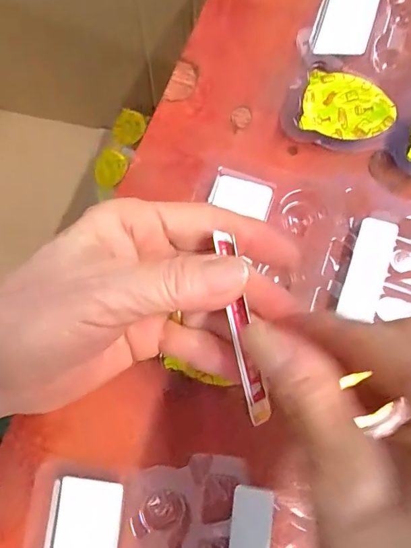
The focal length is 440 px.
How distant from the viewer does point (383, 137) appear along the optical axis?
0.873 ft

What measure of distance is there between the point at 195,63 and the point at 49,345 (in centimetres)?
20.4

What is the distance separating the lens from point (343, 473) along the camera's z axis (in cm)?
11.2

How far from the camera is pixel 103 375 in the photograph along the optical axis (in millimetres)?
180

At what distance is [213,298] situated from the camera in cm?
15.6

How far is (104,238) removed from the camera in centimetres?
16.3

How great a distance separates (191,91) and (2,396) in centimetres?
20.2

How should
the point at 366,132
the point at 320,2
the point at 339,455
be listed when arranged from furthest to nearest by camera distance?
the point at 320,2 > the point at 366,132 > the point at 339,455

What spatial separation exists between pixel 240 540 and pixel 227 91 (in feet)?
0.808

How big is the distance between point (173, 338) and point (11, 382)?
6.2 cm

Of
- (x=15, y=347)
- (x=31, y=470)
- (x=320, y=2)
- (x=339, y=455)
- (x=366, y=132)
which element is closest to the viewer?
(x=339, y=455)

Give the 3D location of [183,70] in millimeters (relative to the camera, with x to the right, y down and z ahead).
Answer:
(-14, -127, 273)

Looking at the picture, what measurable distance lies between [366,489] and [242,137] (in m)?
0.204

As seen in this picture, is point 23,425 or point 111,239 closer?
point 111,239

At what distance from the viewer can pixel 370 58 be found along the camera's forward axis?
0.865ft

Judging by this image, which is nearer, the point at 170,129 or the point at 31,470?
the point at 31,470

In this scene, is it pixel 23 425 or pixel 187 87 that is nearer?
pixel 23 425

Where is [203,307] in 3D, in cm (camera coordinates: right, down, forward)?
(-0.1, 1.2, 15.9)

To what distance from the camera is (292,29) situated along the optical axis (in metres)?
0.278

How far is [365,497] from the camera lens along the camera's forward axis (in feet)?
0.347

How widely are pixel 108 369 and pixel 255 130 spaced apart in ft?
0.547

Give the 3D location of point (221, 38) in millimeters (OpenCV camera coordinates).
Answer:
(10, -147, 273)

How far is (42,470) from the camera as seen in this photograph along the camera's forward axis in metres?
0.223
